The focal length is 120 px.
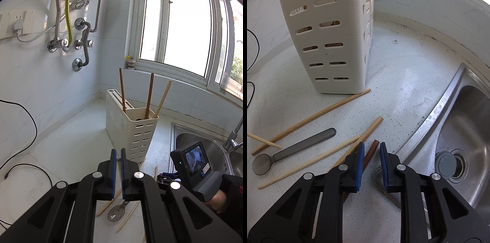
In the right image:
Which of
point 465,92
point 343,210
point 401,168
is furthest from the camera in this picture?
point 465,92

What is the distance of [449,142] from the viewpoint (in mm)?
291

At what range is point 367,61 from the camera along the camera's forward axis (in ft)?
0.56

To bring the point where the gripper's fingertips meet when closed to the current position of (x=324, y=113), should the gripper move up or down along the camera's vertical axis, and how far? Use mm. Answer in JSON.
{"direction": "up", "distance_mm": 43}

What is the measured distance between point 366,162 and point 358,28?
137 mm

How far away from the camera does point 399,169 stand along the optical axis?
7.6 centimetres

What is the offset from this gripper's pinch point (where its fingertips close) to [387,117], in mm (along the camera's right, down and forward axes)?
(20, -38, 19)

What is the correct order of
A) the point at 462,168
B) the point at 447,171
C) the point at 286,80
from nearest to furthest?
the point at 286,80 < the point at 447,171 < the point at 462,168

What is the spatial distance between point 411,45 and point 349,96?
0.23 metres

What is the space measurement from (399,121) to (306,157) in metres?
0.13

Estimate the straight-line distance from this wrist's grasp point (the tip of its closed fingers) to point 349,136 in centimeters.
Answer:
3.2

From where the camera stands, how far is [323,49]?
9.4 cm

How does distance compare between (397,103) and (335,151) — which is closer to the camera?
(335,151)

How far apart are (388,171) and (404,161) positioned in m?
0.05

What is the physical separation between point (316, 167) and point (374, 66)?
0.618 ft

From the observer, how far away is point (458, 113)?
28.6 cm

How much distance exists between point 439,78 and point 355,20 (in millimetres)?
190

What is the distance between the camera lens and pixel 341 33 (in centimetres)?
7.8

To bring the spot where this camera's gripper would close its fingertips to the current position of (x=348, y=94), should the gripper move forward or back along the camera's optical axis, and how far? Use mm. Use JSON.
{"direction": "forward", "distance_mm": 34}

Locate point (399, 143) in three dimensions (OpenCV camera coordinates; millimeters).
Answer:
(38, 27, 134)

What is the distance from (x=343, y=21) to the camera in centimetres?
6.7

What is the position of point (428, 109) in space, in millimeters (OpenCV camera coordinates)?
(90, -17, 154)

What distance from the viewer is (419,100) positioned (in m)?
0.16

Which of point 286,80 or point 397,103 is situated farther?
point 286,80

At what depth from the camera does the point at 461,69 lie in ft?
0.65

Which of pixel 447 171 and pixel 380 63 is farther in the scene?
pixel 447 171

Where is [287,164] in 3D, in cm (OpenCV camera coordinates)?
(-11.0, 6.0, 12.0)
